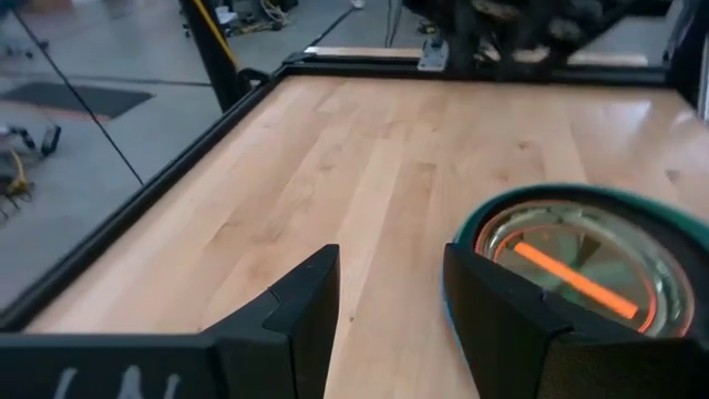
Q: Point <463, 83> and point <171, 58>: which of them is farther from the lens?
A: point <171, 58>
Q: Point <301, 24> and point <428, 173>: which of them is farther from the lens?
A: point <301, 24>
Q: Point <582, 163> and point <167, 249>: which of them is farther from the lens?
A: point <582, 163>
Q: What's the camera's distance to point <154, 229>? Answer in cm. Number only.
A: 43.0
